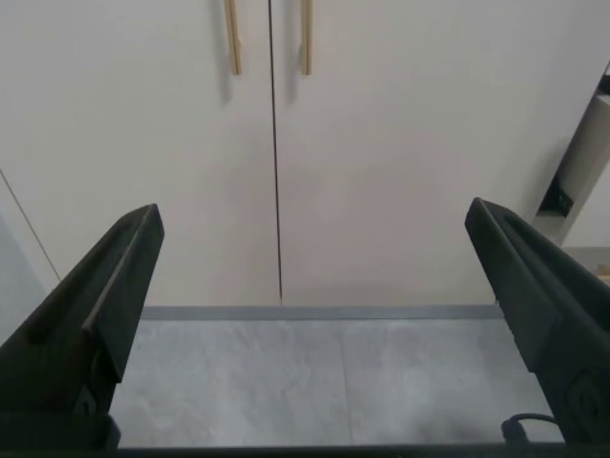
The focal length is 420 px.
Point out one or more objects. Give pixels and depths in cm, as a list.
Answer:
- cabinet doors (390, 152): 57.3 cm

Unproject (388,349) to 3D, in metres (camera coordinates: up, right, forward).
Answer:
(-0.244, 0.166, 0.840)

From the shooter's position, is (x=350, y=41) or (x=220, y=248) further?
(x=220, y=248)

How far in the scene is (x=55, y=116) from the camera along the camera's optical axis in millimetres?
523

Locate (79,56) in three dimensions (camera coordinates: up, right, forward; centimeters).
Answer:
(20.5, -26.9, 47.7)

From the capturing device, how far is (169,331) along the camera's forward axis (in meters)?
0.85

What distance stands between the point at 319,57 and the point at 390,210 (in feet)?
0.84

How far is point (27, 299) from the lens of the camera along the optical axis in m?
0.67

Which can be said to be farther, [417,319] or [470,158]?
[417,319]

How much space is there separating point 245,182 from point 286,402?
0.42m

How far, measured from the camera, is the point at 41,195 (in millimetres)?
601

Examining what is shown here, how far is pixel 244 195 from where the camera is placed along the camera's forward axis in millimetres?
614

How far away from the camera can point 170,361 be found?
799 millimetres

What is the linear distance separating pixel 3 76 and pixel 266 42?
1.078 ft

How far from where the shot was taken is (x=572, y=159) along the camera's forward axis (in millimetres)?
597

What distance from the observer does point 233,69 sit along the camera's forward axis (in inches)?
18.56

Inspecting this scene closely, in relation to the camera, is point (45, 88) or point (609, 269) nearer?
point (45, 88)

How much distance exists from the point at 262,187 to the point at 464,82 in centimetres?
29.8
